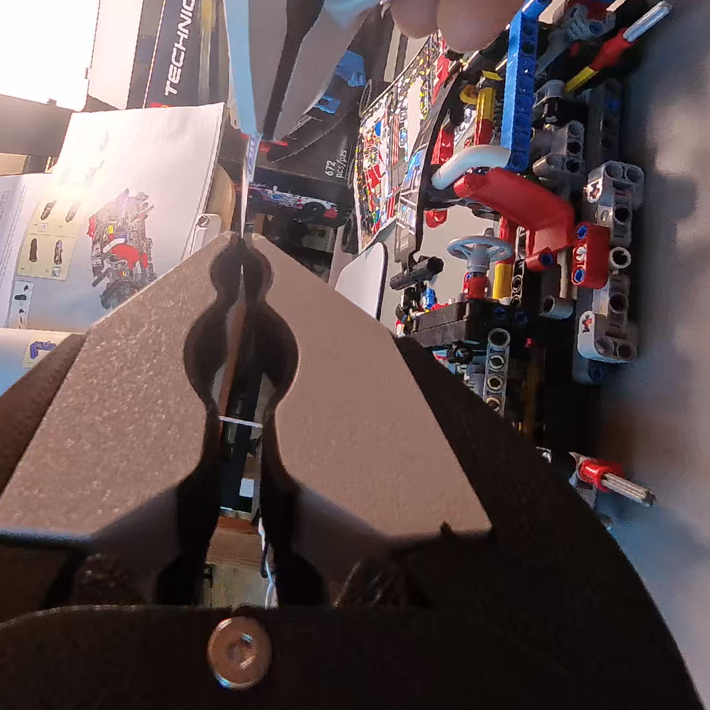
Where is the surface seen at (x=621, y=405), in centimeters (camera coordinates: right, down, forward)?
(8.6, 1.4, 21.1)

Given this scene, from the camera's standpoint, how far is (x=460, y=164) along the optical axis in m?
0.207

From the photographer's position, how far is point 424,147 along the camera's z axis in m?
0.229

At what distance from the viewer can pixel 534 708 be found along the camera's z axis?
0.055 metres

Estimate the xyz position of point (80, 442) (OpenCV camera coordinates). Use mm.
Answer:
(-40, 12, 71)

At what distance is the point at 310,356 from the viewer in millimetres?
93

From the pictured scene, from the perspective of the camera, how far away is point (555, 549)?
0.239 ft

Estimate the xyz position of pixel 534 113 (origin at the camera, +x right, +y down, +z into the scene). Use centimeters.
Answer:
(7.2, -10.5, 23.5)

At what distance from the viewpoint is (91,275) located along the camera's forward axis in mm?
459

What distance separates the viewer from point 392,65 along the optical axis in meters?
0.569

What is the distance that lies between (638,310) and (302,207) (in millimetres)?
473

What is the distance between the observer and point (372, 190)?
51.0cm

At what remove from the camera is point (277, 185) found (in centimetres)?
59.3
